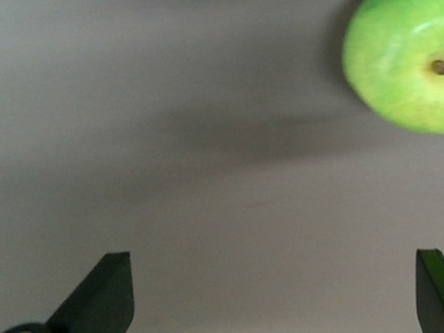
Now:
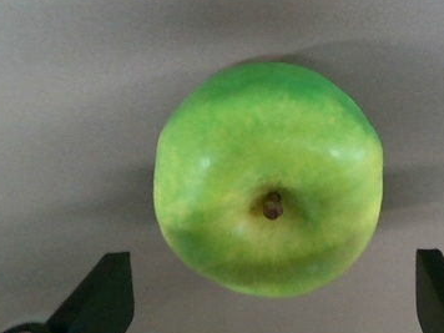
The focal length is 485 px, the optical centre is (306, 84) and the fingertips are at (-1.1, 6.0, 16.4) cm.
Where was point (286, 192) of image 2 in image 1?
out of view
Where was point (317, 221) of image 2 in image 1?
out of view
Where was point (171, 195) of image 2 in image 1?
[375, 56]
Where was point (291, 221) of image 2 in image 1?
out of view
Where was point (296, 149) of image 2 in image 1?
out of view
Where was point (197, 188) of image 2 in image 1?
[399, 50]
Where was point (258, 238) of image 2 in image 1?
[432, 87]
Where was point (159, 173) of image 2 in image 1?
[362, 44]
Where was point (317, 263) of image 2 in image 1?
out of view
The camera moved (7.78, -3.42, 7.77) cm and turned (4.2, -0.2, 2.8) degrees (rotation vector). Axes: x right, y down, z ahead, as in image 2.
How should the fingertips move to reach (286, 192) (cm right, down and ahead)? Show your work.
Match in image 1: out of view, so can't triangulate
Depth: about 15.5 cm
Right of the camera = (x - centre x) * depth / focal length = (286 - 306) * 15.5 / 485 = -0.6 cm
Down from the camera = (y - centre y) * depth / focal length = (192 - 84) * 15.5 / 485 = 3.5 cm
Offset = (right, down, depth) - fingertips = (-0.6, 3.5, 15.5) - (-1.1, 6.0, 16.4) = (0.5, -2.5, -0.9) cm
Between the fingers? no
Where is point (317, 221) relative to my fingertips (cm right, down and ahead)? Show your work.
Match in image 1: out of view, so can't triangulate
Depth: about 15.6 cm
Right of the camera = (x - centre x) * depth / focal length = (317 - 306) * 15.6 / 485 = 0.4 cm
Down from the camera = (y - centre y) * depth / focal length = (221 - 84) * 15.6 / 485 = 4.4 cm
Offset = (right, down, depth) - fingertips = (0.4, 4.4, 15.6) - (-1.1, 6.0, 16.4) = (1.5, -1.6, -0.8) cm
Between the fingers? maybe
